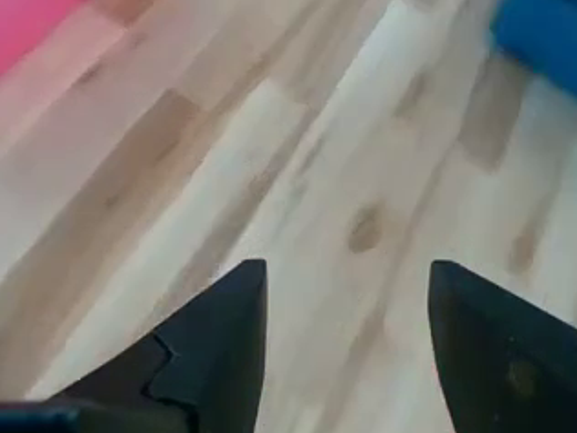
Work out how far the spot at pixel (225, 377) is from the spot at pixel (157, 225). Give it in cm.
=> about 27.6 centimetres
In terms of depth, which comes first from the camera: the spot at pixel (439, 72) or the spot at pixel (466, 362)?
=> the spot at pixel (466, 362)
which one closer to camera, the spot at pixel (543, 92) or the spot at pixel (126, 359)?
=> the spot at pixel (126, 359)
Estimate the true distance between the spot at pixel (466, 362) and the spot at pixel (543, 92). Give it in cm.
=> about 45.1 centimetres
